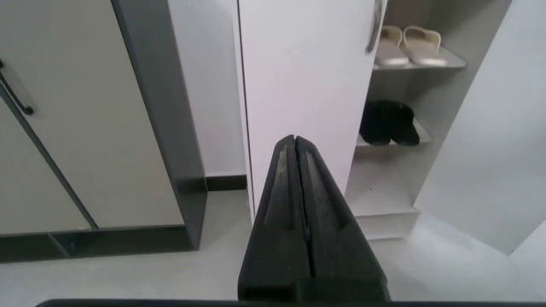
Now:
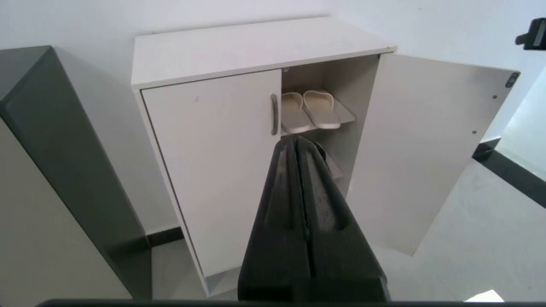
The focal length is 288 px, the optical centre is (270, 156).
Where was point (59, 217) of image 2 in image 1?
[136, 108]
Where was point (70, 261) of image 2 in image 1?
[137, 165]
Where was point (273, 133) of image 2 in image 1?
[367, 51]
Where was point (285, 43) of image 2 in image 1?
out of view
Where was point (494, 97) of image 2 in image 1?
out of view
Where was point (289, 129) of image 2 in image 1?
[383, 60]
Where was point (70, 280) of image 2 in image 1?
[134, 187]
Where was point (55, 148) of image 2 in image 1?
[145, 35]
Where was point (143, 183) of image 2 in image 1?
[212, 120]
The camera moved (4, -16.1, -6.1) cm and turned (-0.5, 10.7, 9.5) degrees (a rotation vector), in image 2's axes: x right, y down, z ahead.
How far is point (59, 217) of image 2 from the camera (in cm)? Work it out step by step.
Same point in image 1: (136, 108)
Lens distortion: small
With the camera's turn undone = (136, 108) rotated by (0.5, -10.7, -9.5) degrees = (56, 130)
Parallax in y = 130 - 217 = -87 px
Pixels from centre = 130 - 156 = -26 px
Depth = (focal length * move down - pixels from centre * move ahead) / parallax = (288 * (-16.1) - (-26) * (-6.1)) / (-87) = (-4636.8 - 158.6) / (-87) = -4795.4 / (-87) = 55.1 cm
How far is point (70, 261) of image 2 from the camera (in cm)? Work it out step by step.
Same point in image 1: (137, 165)
Lens distortion: small
With the camera's turn undone = (137, 165) rotated by (0.5, -10.7, -9.5) degrees = (69, 192)
Parallax in y = 192 - 261 = -69 px
Pixels from centre = 192 - 156 = 36 px
Depth = (focal length * move down - pixels from centre * move ahead) / parallax = (288 * (-16.1) - 36 * (-6.1)) / (-69) = (-4636.8 - (-219.6)) / (-69) = -4417.2 / (-69) = 64.0 cm
